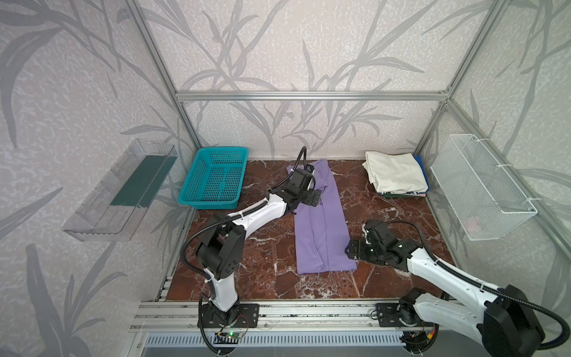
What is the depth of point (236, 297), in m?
0.653
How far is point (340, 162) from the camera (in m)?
1.235
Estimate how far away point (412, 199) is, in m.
1.069
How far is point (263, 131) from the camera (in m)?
1.147
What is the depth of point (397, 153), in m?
1.261
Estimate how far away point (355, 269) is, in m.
0.852
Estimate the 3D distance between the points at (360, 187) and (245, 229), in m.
0.777
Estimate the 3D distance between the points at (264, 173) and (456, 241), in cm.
95.3
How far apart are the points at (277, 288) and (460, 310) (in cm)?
56.0
